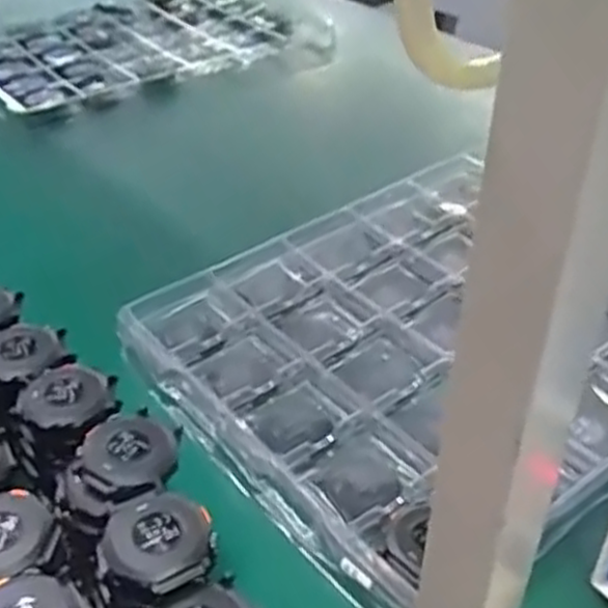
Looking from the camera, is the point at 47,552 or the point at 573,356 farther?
the point at 47,552

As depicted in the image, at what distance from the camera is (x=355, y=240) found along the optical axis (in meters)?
0.694

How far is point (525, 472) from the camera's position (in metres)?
0.270

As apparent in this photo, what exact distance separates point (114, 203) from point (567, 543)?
2.861 ft

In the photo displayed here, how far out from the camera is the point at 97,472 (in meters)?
0.405

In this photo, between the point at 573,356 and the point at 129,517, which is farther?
the point at 129,517

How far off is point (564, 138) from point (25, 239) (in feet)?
3.673

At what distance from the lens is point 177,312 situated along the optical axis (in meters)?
0.605

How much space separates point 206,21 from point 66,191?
297 mm

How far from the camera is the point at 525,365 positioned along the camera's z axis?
9.42 inches

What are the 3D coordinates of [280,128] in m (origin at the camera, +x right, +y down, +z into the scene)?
(-0.034, -0.250, 1.168)

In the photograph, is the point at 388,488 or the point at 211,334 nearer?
the point at 388,488

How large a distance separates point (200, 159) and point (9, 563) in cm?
86.1

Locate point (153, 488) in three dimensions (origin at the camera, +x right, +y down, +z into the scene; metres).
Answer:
(-0.074, 0.090, 0.398)

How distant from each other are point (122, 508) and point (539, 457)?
0.204m

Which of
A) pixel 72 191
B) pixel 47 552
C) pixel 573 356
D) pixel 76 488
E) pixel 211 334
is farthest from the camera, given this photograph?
pixel 72 191

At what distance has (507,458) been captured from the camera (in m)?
0.261

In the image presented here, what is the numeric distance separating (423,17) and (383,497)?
1.100 feet

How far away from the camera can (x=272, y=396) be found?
1.764 ft

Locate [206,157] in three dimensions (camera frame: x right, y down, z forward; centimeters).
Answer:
(-13.7, -20.7, 115.5)

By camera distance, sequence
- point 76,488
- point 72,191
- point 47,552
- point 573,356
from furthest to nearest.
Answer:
point 72,191
point 76,488
point 47,552
point 573,356

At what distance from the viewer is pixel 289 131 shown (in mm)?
1187

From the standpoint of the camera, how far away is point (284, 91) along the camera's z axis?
1084mm
